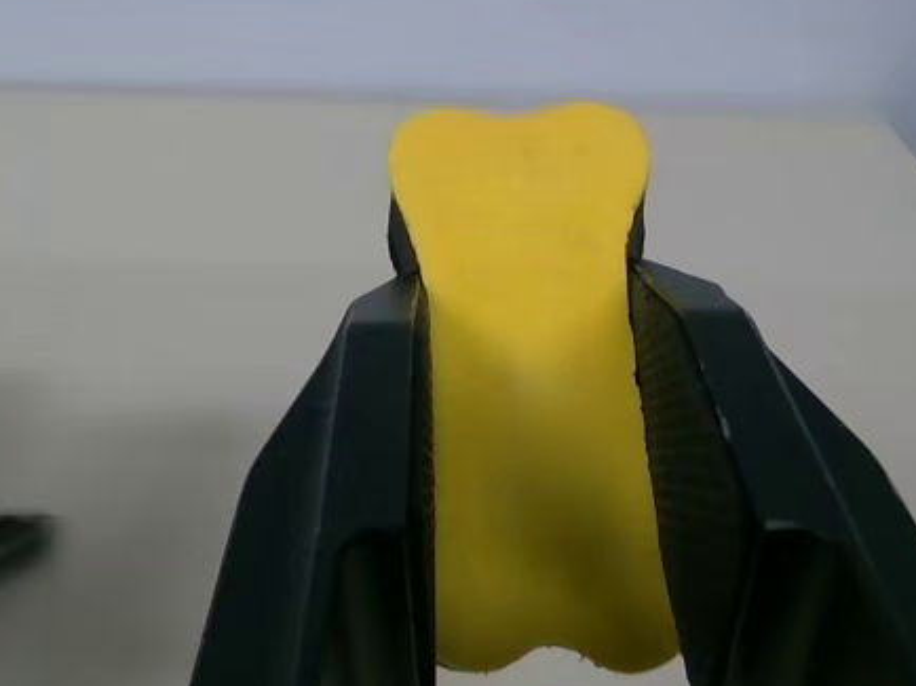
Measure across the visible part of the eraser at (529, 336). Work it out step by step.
Actual span ≈ 6.0 cm
Edges: (517, 114), (547, 647)
Span in pixels = √((547 - 517)² + (647 - 114)²) = 534 px
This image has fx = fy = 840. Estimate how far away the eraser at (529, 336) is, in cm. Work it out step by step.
Distance from the camera = focal length × actual span / span in pixels = 840 × 6.0 / 534 = 9.4 cm
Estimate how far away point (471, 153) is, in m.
0.102
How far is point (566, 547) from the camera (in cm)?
8.2
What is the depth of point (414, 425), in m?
0.068
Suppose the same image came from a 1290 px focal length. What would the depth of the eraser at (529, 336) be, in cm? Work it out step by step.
Distance from the camera = focal length × actual span / span in pixels = 1290 × 6.0 / 534 = 14.5 cm
